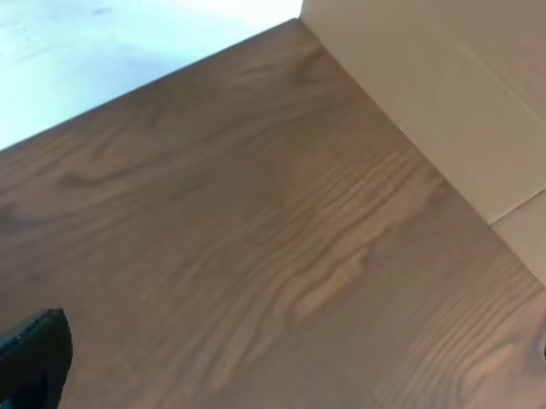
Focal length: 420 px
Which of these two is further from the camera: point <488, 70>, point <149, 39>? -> Point <149, 39>.
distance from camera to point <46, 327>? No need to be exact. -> 9 centimetres.
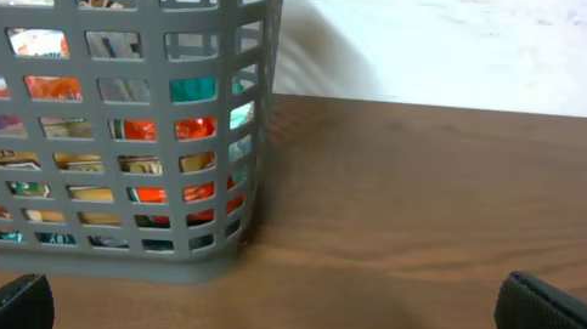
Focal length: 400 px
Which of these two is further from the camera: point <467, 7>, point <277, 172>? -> Point <467, 7>.
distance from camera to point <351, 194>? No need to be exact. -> 40 centimetres.
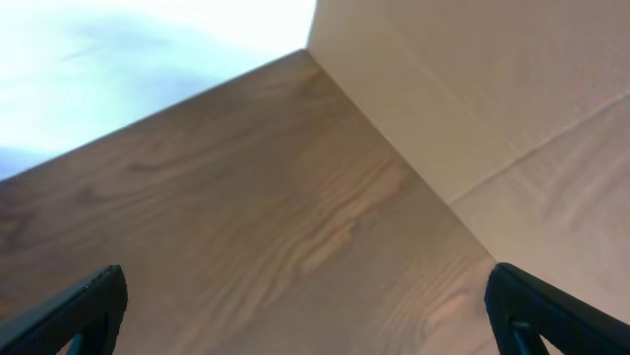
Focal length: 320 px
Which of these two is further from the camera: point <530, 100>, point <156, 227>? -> Point <156, 227>.
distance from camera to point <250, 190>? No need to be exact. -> 50 centimetres.
